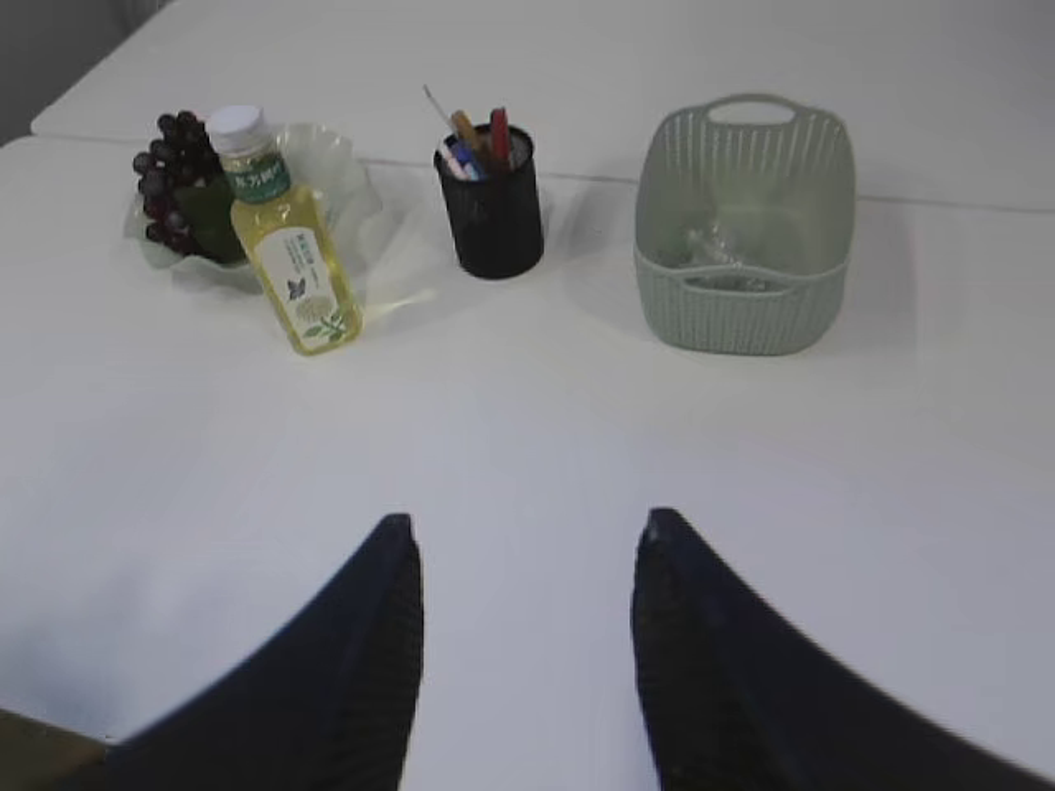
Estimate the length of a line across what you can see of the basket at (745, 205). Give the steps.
Actual size ~ 16.0 cm
Edge pixels: (637, 218), (851, 229)
Apparent size = sqrt((851 - 637)**2 + (229 - 218)**2) = 214 px
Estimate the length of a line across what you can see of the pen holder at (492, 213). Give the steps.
Actual size ~ 7.4 cm
Edge pixels: (449, 218), (535, 195)
Apparent size = sqrt((535 - 449)**2 + (218 - 195)**2) = 89 px
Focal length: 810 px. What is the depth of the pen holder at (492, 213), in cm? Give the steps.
Depth = focal length * actual size / apparent size = 810 * 7.4 / 89 = 67.3 cm
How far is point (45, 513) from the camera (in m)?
0.60
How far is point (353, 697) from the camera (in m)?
0.08
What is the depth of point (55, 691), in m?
0.50
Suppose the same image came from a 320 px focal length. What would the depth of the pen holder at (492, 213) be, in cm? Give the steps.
Depth = focal length * actual size / apparent size = 320 * 7.4 / 89 = 26.6 cm
